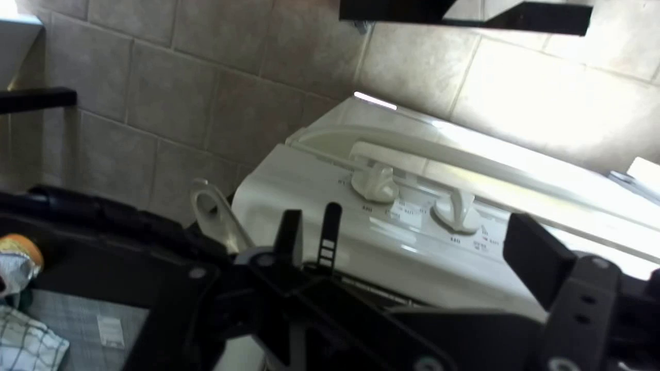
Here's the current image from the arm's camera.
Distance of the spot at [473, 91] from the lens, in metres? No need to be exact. I'd say 1.10 m.
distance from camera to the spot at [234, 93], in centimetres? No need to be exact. Estimated at 123 cm.
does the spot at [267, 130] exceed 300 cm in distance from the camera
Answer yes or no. no
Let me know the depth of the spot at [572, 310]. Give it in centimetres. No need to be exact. Around 9 cm.
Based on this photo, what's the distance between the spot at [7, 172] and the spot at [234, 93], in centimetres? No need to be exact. It's about 105 cm.
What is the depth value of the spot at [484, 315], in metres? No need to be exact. The depth is 0.10 m.
